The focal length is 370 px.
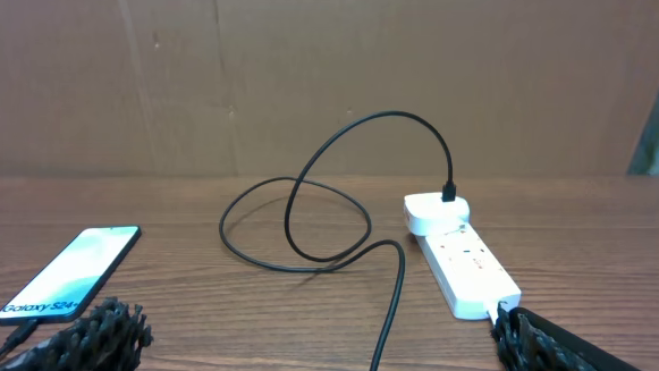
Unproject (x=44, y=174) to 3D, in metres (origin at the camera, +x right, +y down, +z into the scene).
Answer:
(-0.526, -0.021, 0.668)

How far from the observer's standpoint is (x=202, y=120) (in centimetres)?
60.9

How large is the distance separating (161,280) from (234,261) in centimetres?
7.8

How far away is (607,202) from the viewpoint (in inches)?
20.66

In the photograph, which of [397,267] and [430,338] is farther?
[397,267]

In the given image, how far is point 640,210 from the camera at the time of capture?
0.502 m

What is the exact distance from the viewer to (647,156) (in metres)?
0.597

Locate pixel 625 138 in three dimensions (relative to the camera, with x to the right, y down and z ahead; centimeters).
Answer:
(47.2, -7.4, 58.7)

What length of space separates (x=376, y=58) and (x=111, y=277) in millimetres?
452

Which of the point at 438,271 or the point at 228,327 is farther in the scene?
the point at 438,271

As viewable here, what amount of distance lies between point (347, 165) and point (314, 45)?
0.198 meters

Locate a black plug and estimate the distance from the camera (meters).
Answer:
[448,196], 0.412 meters

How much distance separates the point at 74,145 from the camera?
63.9cm

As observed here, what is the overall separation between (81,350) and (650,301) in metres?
0.455

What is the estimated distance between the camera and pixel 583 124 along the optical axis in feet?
1.906

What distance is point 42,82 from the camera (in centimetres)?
59.4

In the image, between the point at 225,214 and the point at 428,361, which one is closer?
the point at 428,361

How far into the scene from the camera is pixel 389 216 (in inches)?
19.90
